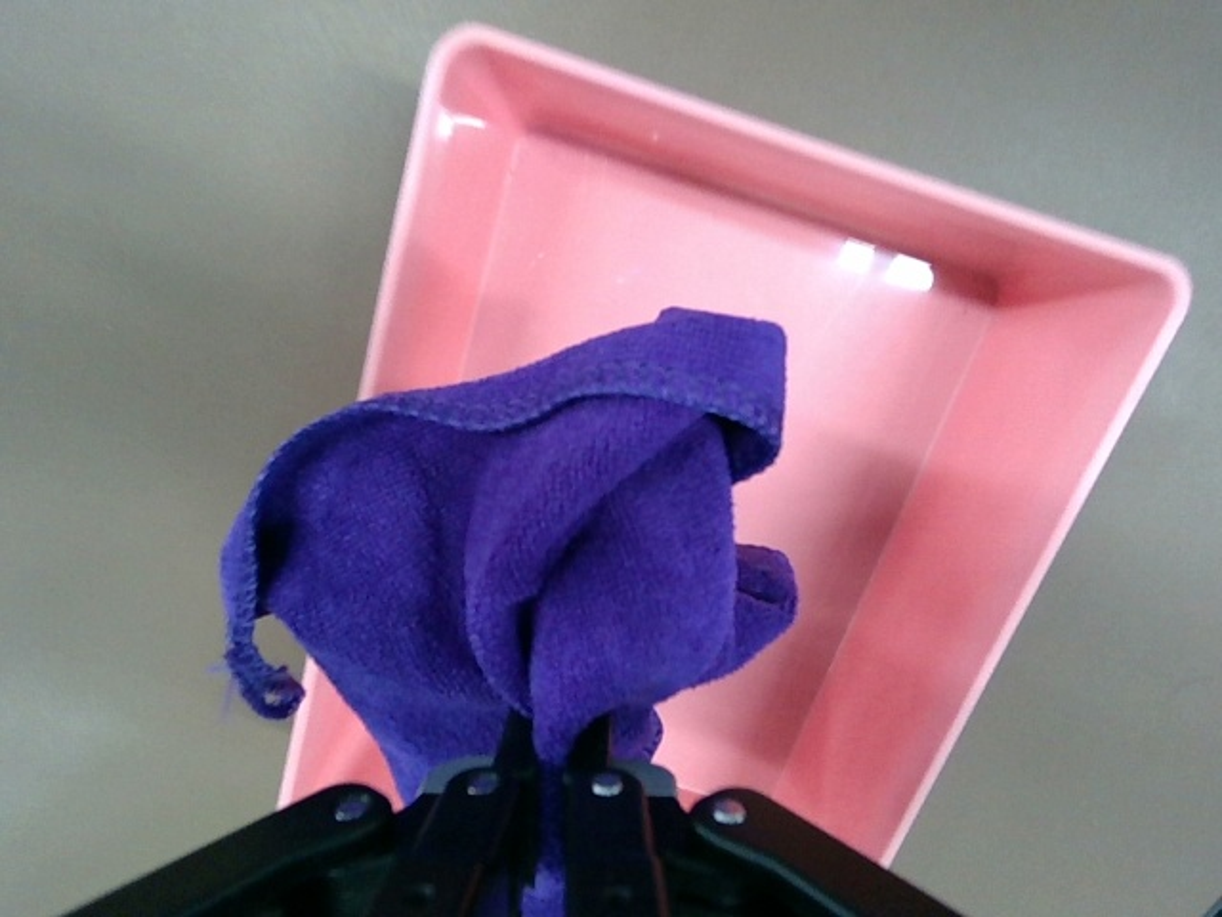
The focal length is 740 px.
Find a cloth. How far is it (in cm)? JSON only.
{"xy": [516, 575], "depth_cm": 12.9}
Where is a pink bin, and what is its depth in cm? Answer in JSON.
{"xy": [631, 228], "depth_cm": 32.1}
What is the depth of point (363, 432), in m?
0.147
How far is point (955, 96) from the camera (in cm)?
30.5
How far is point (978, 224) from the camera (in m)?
0.237
